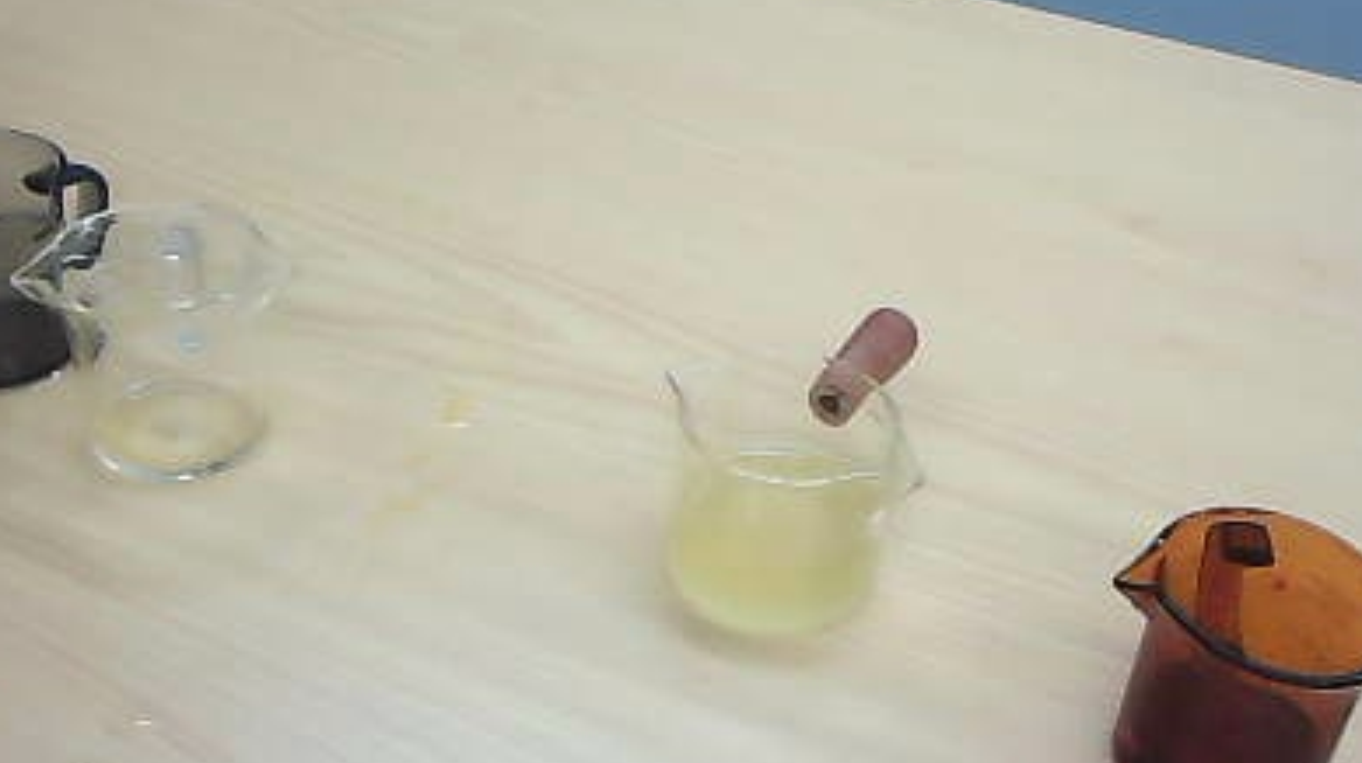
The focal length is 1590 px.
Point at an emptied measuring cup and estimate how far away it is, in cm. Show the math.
Location: (173, 281)
Opposite edges: (91, 373), (283, 281)
Span in pixels = √((283 − 91)² + (373 − 281)²) = 213 px
True span ≈ 7.0 cm
Distance = focal length × true span ÷ span in pixels = 1590 × 7.0 ÷ 213 = 52.3 cm
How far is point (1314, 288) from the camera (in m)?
0.606
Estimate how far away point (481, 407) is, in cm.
49.8
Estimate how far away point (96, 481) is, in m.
0.455
